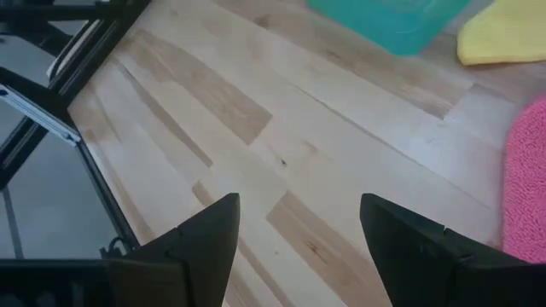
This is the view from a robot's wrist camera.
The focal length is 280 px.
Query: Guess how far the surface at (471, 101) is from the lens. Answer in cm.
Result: The surface at (471, 101) sits about 24.2 centimetres away.
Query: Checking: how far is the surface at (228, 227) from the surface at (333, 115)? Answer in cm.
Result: Looks like 23.0 centimetres.
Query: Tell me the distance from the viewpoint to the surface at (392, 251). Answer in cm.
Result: 8.3 centimetres from the camera.
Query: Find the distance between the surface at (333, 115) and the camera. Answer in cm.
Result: Roughly 29.4 centimetres.
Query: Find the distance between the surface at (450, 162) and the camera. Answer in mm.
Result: It's about 234 millimetres away.
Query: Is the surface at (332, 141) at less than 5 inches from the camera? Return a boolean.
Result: False
